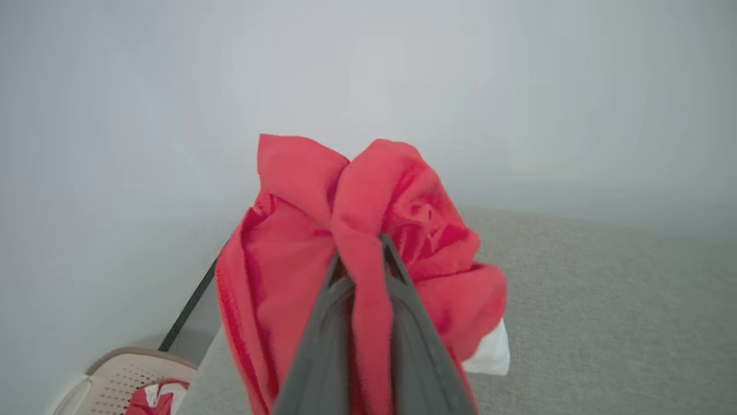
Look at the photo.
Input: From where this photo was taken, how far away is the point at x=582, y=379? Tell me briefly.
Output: The range from the camera to the point at x=582, y=379 is 22.2 cm.
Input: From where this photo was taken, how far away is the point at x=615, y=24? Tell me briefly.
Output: The range from the camera to the point at x=615, y=24 is 26.7 cm.
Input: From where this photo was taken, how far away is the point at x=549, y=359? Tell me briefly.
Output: The range from the camera to the point at x=549, y=359 is 23.6 cm.
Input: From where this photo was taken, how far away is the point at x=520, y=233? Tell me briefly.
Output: The range from the camera to the point at x=520, y=233 is 33.3 cm.
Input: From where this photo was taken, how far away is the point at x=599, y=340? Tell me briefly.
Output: The range from the camera to the point at x=599, y=340 is 24.1 cm.
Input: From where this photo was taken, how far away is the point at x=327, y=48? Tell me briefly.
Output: The range from the camera to the point at x=327, y=48 is 38.7 cm.
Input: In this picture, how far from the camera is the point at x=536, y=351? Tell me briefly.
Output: Measured from the camera, the point at x=536, y=351 is 24.2 cm away.
